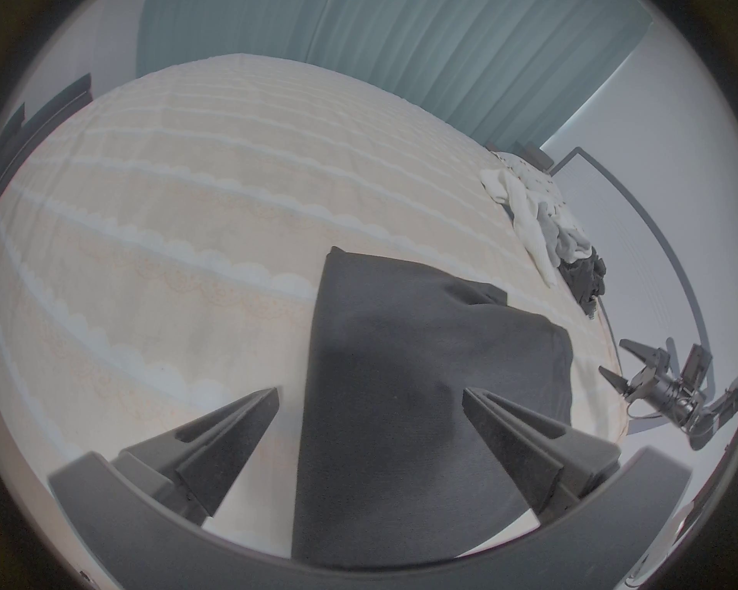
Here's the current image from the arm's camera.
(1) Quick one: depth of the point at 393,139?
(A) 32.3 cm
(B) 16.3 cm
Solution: A
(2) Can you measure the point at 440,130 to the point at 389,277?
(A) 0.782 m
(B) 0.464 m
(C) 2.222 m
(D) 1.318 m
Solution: A
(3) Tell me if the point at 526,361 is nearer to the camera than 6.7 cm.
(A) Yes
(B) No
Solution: B
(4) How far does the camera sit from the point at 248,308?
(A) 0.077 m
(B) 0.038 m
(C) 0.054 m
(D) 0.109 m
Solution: D
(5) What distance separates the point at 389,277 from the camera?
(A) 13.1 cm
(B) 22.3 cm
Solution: A
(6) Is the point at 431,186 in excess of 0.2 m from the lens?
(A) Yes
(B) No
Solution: A
